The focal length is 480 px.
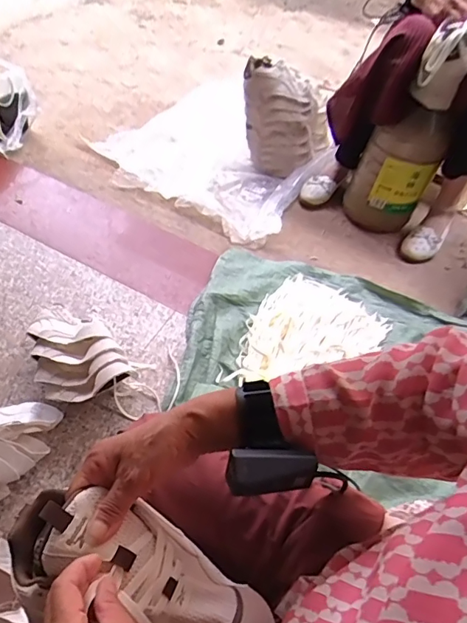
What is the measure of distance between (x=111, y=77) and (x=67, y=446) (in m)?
1.655

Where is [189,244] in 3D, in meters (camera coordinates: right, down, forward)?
(-0.128, -0.164, 1.323)

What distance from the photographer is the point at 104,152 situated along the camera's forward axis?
1.592 meters

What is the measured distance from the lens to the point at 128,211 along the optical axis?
140.3 centimetres

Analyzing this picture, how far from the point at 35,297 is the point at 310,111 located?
1.073m

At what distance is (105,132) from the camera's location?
1768 millimetres

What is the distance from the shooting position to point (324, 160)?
68.67 inches

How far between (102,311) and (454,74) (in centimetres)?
101.6

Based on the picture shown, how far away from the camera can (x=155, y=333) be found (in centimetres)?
109.0

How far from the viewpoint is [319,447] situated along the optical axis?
0.391 metres

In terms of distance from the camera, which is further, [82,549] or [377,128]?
[377,128]

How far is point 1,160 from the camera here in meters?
1.443

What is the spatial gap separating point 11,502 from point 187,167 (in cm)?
114.0

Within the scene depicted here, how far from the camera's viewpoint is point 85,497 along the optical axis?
0.352 m

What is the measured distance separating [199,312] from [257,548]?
742 millimetres

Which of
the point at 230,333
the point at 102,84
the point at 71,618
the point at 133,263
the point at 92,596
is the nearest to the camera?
the point at 71,618

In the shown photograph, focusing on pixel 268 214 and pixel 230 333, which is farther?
pixel 268 214

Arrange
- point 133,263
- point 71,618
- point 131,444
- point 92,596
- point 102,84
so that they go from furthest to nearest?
point 102,84 → point 133,263 → point 131,444 → point 92,596 → point 71,618

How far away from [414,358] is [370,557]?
0.155m

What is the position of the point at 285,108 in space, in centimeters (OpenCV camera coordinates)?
(13.7, -58.6, 161.1)

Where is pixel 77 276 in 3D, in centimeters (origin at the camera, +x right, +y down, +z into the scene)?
(-39.3, -7.8, 116.9)

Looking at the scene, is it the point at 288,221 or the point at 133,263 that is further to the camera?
the point at 288,221

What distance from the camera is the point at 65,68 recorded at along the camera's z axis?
2000 millimetres
